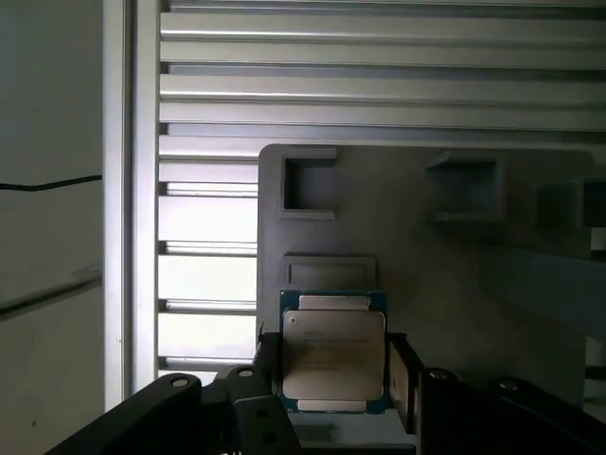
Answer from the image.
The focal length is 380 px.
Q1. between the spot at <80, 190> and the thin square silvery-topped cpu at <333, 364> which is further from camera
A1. The spot at <80, 190>

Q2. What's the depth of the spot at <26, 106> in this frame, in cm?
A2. Roughly 107.5 cm

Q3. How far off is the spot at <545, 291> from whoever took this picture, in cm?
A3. Roughly 17.0 cm

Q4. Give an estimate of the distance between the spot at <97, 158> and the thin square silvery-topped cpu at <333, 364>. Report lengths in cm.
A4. Roughly 114.5 cm

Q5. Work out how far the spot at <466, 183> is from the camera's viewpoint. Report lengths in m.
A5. Roughly 0.239 m

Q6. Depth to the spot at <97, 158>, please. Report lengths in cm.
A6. Roughly 108.2 cm

